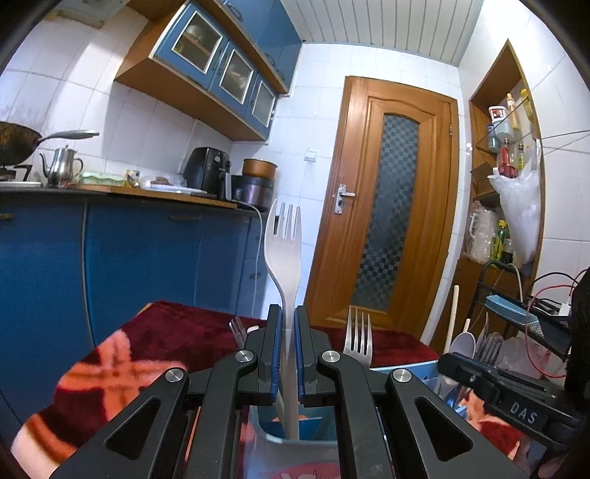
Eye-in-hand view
Question: Tell me how far into the scene the spot at (262, 163) sits, measured from the camera. (Unit: centimetres) Digits only.
Answer: 132.4

Question: Taking depth into account, what's the distance between the spot at (269, 369) and the spot at (393, 76)? (Unit: centimetres) Digits only.
Answer: 188.9

Question: the depth at the spot at (211, 279)? (Unit: centimetres) Digits only.
Answer: 94.6

